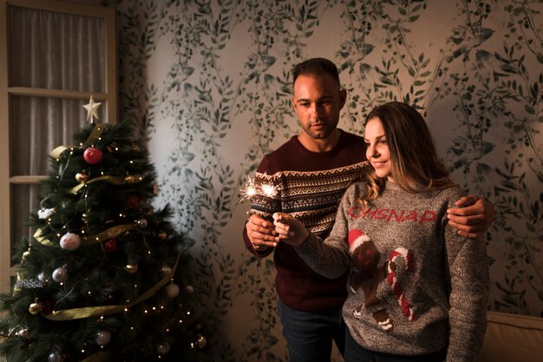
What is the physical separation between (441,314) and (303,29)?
4.97ft

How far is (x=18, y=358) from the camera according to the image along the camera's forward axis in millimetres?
1870

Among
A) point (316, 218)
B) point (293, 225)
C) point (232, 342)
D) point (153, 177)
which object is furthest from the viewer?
point (232, 342)

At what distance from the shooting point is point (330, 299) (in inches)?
59.0

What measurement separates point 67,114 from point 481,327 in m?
2.47

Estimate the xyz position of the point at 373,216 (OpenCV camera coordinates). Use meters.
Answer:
(0.29, 0.10, 1.30)

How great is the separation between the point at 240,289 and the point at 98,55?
1.64m

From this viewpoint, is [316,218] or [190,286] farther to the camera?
[190,286]

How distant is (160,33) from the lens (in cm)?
279

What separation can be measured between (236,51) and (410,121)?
1.43 m

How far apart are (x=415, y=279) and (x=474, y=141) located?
794 millimetres

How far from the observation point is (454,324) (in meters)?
1.14

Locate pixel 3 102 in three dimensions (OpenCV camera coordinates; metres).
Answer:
(-1.47, -0.43, 2.55)

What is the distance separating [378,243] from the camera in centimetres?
125

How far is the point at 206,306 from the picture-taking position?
267 centimetres

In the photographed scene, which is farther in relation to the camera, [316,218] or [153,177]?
[153,177]

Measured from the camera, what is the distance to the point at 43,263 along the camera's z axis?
6.37 feet

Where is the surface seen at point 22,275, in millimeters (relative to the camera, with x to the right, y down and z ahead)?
(-1065, 405, 1988)

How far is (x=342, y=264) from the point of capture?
1.31 metres

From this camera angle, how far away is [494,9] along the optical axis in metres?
1.67

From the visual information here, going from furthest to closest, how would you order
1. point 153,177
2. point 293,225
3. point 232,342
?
point 232,342, point 153,177, point 293,225

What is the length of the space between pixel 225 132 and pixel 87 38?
3.53 ft
